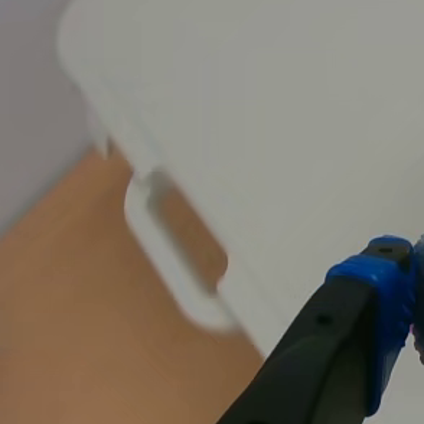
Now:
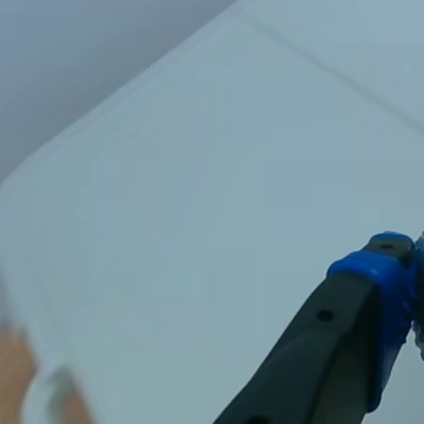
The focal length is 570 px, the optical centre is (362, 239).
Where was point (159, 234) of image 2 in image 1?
[227, 48]
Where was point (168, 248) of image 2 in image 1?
[237, 61]
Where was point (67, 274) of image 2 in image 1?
[144, 91]
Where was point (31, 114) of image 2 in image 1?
out of view
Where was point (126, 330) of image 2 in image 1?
[209, 135]
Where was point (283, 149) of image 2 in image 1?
out of view
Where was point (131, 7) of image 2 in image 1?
out of view
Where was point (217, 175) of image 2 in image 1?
out of view
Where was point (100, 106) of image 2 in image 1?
out of view
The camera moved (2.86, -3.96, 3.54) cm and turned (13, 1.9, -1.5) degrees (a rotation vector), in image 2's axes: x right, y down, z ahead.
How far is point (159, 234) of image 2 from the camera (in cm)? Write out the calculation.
In image 1: (227, 48)
Lens distortion: small
Corrected for the turn = (227, 48) rotated by (-13, -1.9, 1.5) degrees = (217, 179)
Shift in x = 217 − 159 = 58 px
Pixels from centre = 217 − 362 = -145 px
Depth = (focal length × move right − pixels from centre × move ahead) ÷ shift = (570 × 2.86 − (-145) × 3.54) ÷ 58 = (1630.2 − (-513.3)) ÷ 58 = 2143.5 ÷ 58 = 37.0 cm
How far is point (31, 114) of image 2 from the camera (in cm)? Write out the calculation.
In image 1: out of view, so can't triangulate
Depth ≈ 57.9 cm
